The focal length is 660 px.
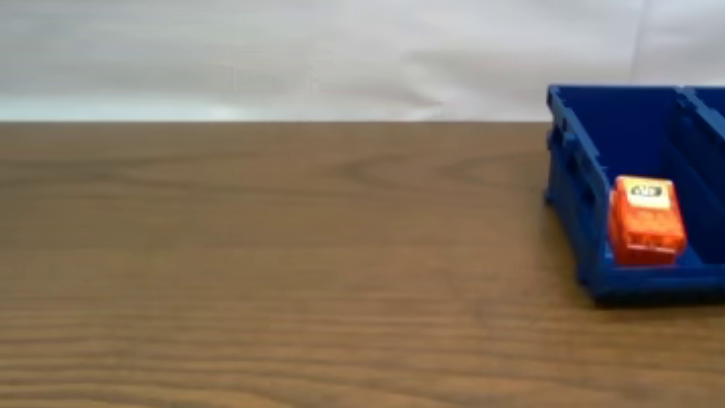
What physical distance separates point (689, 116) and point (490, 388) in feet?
0.784

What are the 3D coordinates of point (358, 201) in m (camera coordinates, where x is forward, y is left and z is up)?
(0.490, 0.001, 0.001)

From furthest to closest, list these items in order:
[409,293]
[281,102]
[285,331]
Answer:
[281,102] → [409,293] → [285,331]

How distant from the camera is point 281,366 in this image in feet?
1.132

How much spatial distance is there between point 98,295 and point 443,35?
1.108 ft

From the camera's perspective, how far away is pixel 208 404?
1.068ft

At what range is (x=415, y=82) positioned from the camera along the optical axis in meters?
0.589

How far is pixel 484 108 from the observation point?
59.6cm

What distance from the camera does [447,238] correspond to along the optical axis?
443 mm

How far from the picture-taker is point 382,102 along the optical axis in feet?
1.968

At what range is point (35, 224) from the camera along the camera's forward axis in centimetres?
48.1

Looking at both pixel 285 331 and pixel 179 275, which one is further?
pixel 179 275

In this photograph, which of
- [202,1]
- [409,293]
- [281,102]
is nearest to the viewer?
[409,293]

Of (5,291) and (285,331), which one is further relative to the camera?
(5,291)

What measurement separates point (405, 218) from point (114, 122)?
308 mm

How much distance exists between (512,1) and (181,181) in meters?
0.304

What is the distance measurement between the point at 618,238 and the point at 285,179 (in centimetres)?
26.1

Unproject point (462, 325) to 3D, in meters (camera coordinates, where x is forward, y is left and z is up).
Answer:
(0.364, -0.057, -0.069)

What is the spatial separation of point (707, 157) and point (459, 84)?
0.797 feet

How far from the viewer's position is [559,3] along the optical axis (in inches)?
21.38

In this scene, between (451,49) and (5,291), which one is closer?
(5,291)

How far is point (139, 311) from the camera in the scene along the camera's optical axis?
391 millimetres

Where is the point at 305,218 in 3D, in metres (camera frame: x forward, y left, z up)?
(0.472, 0.038, -0.010)
